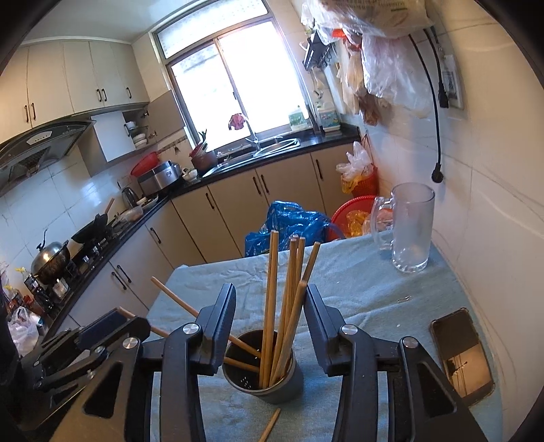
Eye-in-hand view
depth of the dark grey utensil cup located at (272, 377)
approx. 18.3 cm
From the camera, how far is the point at (195, 366)?
approx. 6.5 cm
distance from camera to the point at (139, 265)?
approx. 108.3 cm
